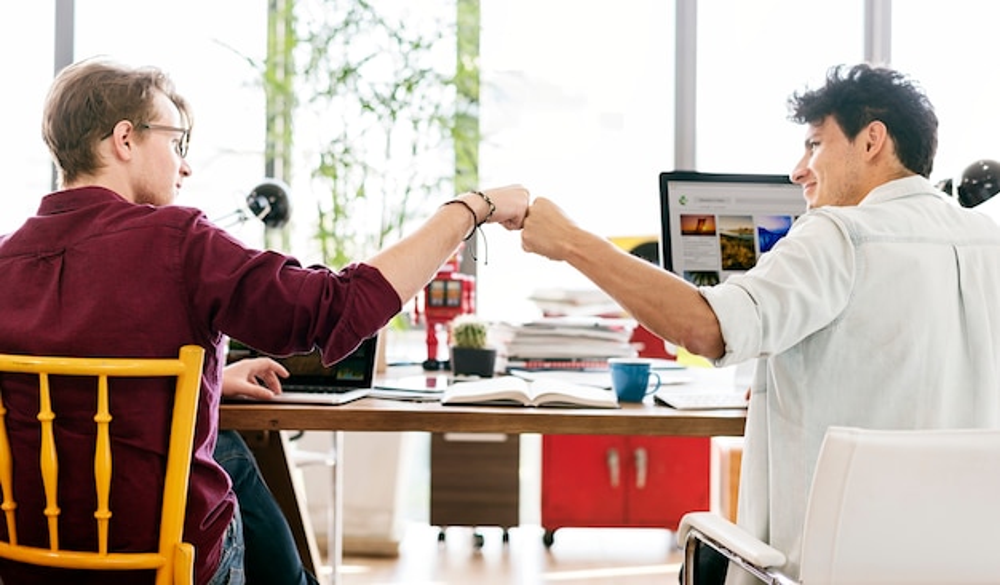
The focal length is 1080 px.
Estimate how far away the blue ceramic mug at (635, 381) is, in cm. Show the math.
Endpoints: (611, 381), (661, 381)
Real span: about 10.0 cm
Span in the image = 661 - 611 = 50 px
Distance from the camera = focal length * real span / span in the image = 1080 * 10.0 / 50 = 216.0 cm
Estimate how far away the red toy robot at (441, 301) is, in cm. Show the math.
Endpoints: (464, 247), (427, 370)
Real span: about 34.7 cm
Span in the image = sqrt((464 - 427)^2 + (370 - 247)^2) = 128 px
Distance from the camera = focal length * real span / span in the image = 1080 * 34.7 / 128 = 292.8 cm
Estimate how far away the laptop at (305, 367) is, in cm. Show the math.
Endpoints: (229, 359), (376, 351)
Real span: about 30.8 cm
Span in the image = sqrt((376 - 229)^2 + (359 - 351)^2) = 147 px
Distance from the camera = focal length * real span / span in the image = 1080 * 30.8 / 147 = 226.3 cm
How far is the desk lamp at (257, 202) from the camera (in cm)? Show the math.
Endpoints: (218, 218), (290, 218)
Real span: about 19.9 cm
Span in the image = 290 - 218 = 72 px
Distance from the camera = focal length * real span / span in the image = 1080 * 19.9 / 72 = 298.5 cm
